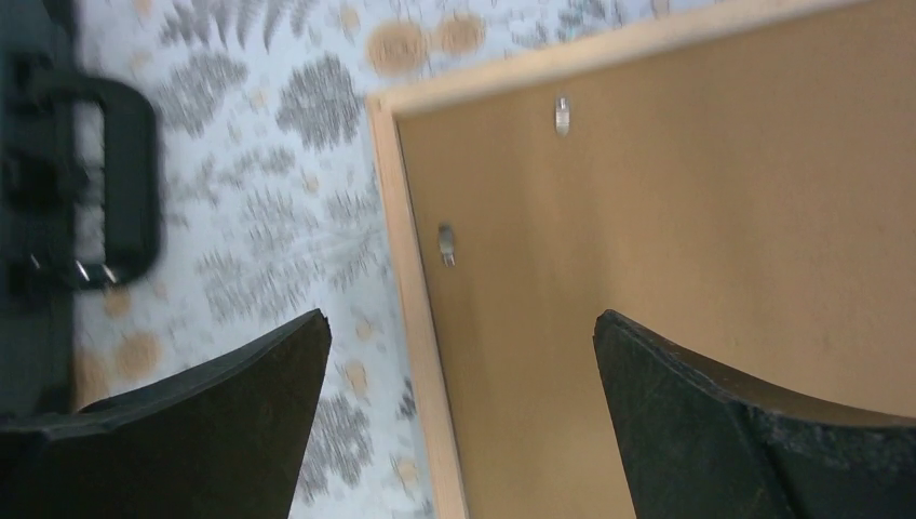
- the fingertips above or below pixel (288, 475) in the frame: above
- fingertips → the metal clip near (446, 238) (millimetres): 117
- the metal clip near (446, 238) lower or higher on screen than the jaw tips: higher
